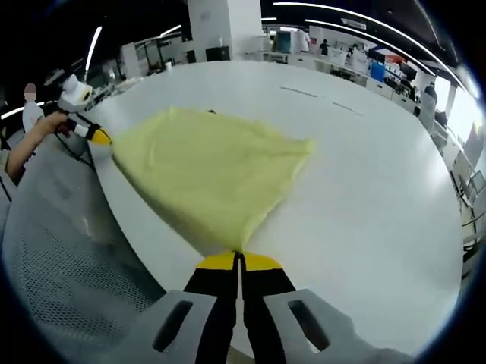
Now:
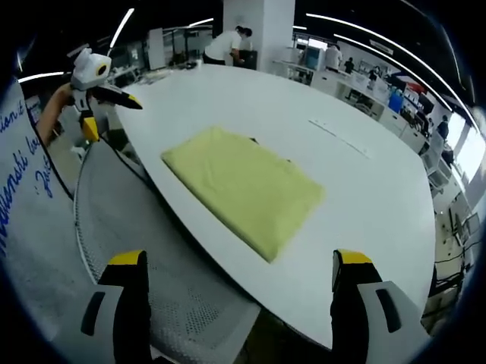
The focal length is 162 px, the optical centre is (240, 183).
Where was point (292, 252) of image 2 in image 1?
[271, 248]
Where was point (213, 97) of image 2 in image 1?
[176, 86]
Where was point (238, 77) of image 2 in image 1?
[207, 68]
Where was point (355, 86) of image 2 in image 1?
[333, 62]
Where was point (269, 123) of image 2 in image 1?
[233, 94]
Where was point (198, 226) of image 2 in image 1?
[129, 220]
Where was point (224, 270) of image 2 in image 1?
[159, 284]
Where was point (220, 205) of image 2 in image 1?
[157, 188]
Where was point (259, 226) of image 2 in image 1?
[209, 209]
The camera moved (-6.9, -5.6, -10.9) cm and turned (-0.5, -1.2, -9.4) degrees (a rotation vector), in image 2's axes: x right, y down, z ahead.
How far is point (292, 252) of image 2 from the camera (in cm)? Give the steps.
Match in image 1: (271, 248)
Lens distortion: too large to triangulate
Depth ≈ 25.1 cm
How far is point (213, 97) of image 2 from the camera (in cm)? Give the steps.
Match in image 1: (176, 86)
Lens distortion: too large to triangulate
Depth ≈ 68.5 cm
